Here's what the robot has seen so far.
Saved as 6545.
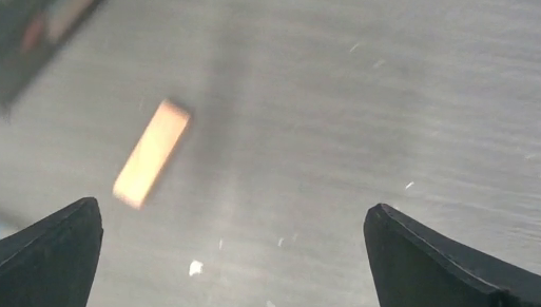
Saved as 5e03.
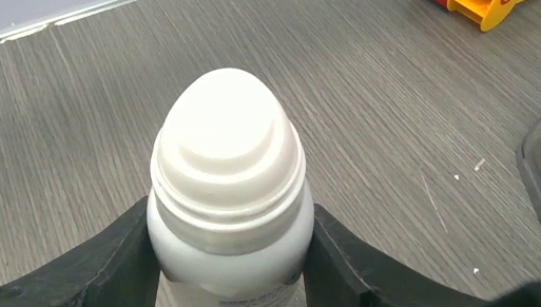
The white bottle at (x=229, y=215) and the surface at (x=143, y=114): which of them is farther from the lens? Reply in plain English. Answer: The more distant is the surface at (x=143, y=114).
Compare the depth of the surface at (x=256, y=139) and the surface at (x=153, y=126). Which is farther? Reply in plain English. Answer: Farther: the surface at (x=153, y=126)
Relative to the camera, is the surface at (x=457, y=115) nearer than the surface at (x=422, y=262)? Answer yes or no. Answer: No.
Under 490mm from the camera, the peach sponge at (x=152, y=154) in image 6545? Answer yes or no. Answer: Yes.
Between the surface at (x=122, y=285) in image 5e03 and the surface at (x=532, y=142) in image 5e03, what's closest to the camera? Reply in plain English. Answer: The surface at (x=122, y=285) in image 5e03 is in front.
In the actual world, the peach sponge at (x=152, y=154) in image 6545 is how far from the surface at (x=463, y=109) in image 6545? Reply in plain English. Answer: Close to 229mm.
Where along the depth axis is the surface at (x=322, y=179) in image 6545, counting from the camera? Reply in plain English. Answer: Roughly 343mm.
